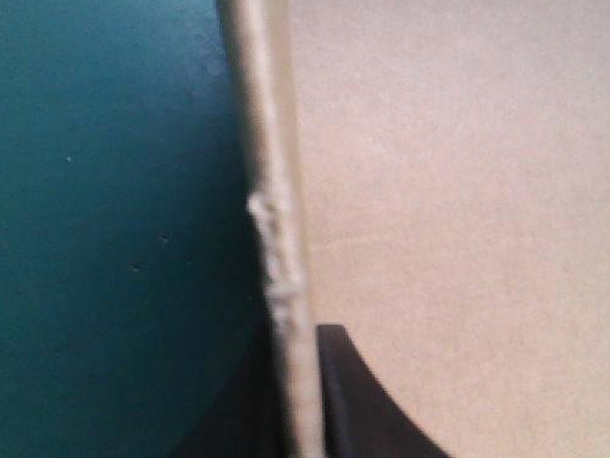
the spot at (248, 342) distance to camera: 19.9 centimeters
Distance (the spot at (530, 154), the spot at (478, 447)): 9.8 centimeters
line length the spot at (354, 161) to the spot at (475, 374): 8.1 centimeters
Euclidean the spot at (462, 205)–the spot at (248, 342): 8.2 centimeters
the spot at (354, 161) distance to camera: 18.5 centimeters
depth of the spot at (530, 154): 19.1 centimeters
the spot at (478, 447) observed depth: 20.5 centimeters
